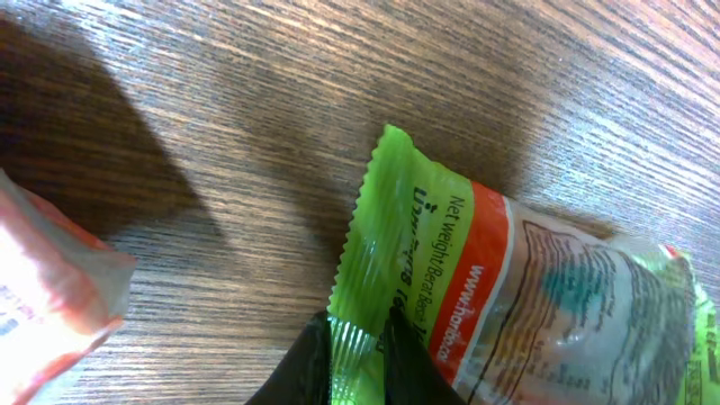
Input: How far must the end effector travel sideways and vertically to aim directly at the green packet located at 548,309 in inches?
Output: 2 to the right; 0 up
